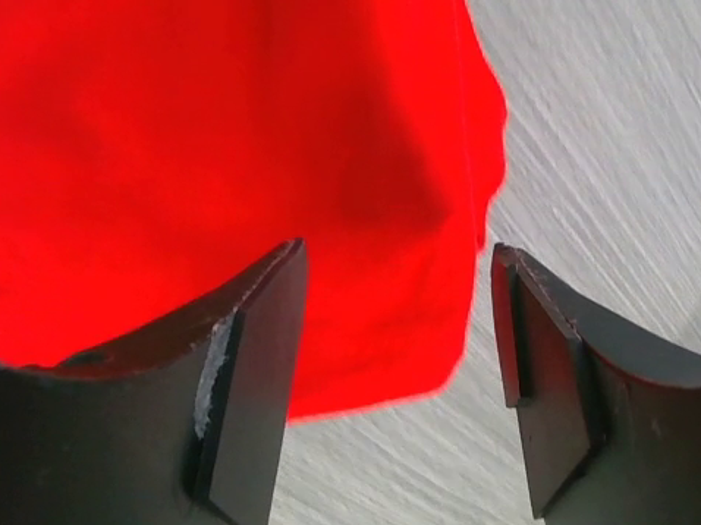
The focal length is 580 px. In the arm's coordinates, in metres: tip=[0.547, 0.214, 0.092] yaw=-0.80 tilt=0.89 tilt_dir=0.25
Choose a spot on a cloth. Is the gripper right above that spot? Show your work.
Cloth: pixel (214, 57)
Where the gripper would land: (315, 212)
Gap right in the picture ≈ -0.032 m
Gap up in the picture ≈ 0.050 m
Picture right, in the arm's axes = (cos(yaw), sin(yaw)) = (cos(-0.80), sin(-0.80)) = (0.697, -0.717)
Picture up, in the arm's axes = (-sin(yaw), cos(yaw)) = (0.717, 0.697)
Move = gap right * picture right + gap up * picture up = -0.032 * (0.697, -0.717) + 0.050 * (0.717, 0.697) = (0.014, 0.058) m
Goal = tip + move = (0.547, 0.214) + (0.014, 0.058) = (0.561, 0.272) m
Length of the move = sqrt(0.014^2 + 0.058^2) = 0.060 m
Lined up (within 0.02 m)? 0.060 >= 0.02, so no
